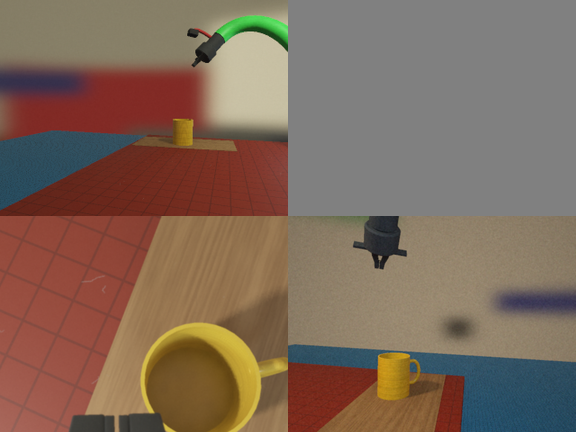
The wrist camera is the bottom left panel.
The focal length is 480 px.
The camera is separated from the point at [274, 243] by 495 mm.
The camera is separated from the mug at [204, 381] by 464 mm.
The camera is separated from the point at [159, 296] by 486 mm.
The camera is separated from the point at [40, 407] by 467 mm.
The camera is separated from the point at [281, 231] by 497 mm.
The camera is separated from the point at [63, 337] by 481 mm.
